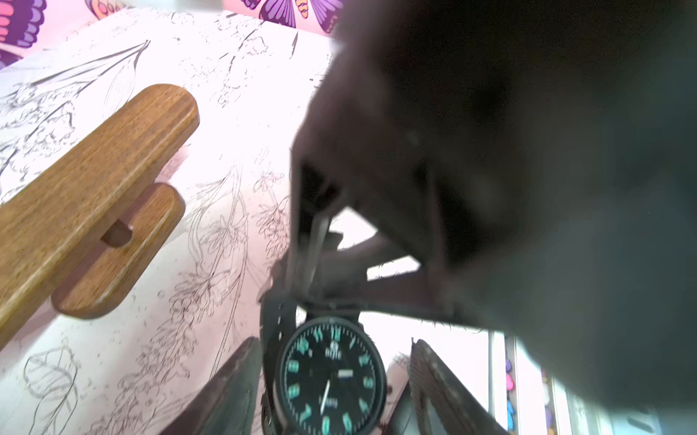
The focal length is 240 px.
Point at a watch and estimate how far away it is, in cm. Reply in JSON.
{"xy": [331, 376], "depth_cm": 8.8}
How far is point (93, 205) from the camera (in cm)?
17.0
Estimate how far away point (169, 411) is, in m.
0.18
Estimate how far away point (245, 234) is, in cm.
25.4
